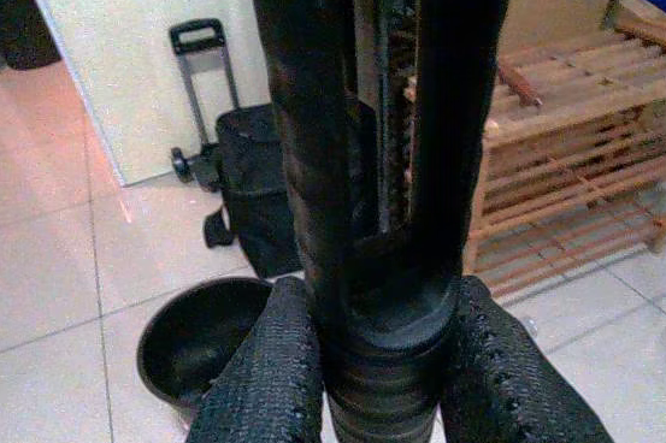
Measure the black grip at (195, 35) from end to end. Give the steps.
Physical size ~ 14.0 cm
Opposite edges: (171, 40), (223, 30)
Size in the image = sqrt((223 - 171)**2 + (40 - 30)**2) = 53 px
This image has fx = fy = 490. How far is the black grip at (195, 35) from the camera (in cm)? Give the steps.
Distance = focal length * physical size / size in the image = 490 * 14.0 / 53 = 129.4 cm
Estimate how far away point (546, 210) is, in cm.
86.5
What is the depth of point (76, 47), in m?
1.244
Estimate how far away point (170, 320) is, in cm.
78.7
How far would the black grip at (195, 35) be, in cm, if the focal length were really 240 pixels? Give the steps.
Distance = focal length * physical size / size in the image = 240 * 14.0 / 53 = 63.4 cm
